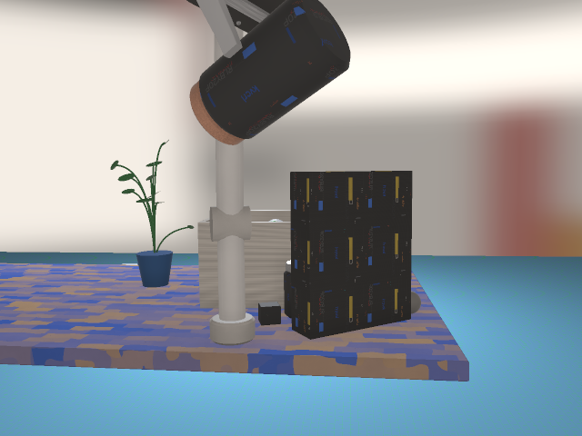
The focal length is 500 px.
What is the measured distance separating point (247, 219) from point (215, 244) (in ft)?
0.745

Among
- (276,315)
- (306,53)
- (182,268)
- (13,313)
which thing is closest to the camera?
(306,53)

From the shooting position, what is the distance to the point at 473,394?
2.065m

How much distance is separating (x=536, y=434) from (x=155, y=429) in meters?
1.359

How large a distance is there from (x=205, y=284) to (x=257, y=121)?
565 millimetres

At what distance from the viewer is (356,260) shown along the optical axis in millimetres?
821

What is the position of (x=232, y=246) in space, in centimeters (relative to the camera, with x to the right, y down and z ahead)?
(-9.0, 4.4, 76.4)

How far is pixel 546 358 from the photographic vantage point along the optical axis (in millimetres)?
2454

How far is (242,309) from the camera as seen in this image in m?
0.783

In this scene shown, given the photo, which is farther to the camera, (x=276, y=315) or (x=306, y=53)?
(x=276, y=315)

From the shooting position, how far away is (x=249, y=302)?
974mm

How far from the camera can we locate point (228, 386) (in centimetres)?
217.0

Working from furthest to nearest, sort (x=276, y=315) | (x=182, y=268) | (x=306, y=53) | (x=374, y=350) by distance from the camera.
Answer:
(x=182, y=268), (x=276, y=315), (x=374, y=350), (x=306, y=53)

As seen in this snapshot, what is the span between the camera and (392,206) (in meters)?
0.851

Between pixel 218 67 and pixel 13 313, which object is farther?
pixel 13 313

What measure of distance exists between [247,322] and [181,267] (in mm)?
681

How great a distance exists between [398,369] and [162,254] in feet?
2.144

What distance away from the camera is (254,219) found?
125.1 cm

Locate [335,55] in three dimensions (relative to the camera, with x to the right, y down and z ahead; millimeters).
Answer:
(38, -139, 425)

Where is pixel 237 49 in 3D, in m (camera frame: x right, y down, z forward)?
(-0.048, -0.151, 0.446)

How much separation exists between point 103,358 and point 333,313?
0.362 metres

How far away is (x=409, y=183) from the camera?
0.866 m
